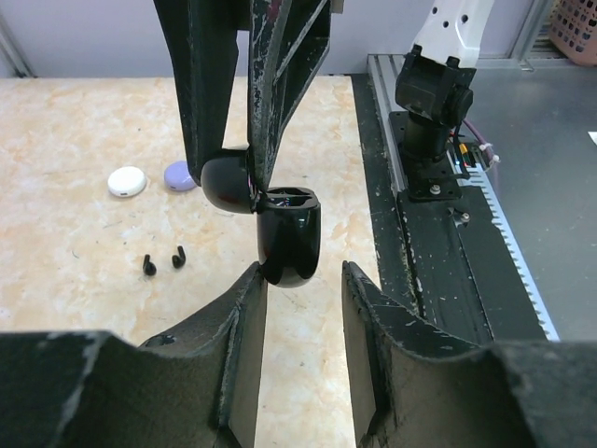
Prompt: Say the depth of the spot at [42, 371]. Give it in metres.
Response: 0.03 metres from the camera.

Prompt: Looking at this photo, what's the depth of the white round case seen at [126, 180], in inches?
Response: Close to 19 inches.

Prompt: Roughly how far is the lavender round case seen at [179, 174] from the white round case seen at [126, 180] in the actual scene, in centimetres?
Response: 7 centimetres or so.

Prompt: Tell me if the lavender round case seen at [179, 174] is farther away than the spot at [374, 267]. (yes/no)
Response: Yes.

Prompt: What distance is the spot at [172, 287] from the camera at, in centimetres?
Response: About 40 centimetres from the camera.

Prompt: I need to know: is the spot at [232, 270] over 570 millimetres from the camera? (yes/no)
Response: No.

